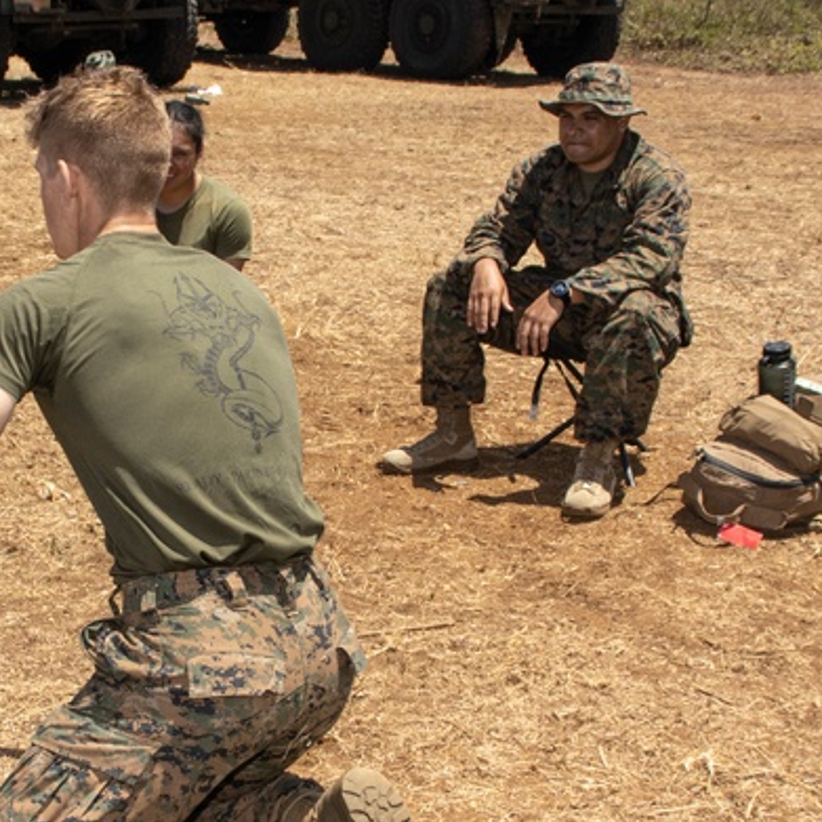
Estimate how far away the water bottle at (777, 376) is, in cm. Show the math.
Endpoints: (781, 340), (781, 402)
Physical span ≈ 19.4 cm
Apparent span = 402 − 340 = 62 px
Focal length ≈ 1730 px
Depth = focal length × physical span / apparent span = 1730 × 19.4 / 62 = 541.3 cm
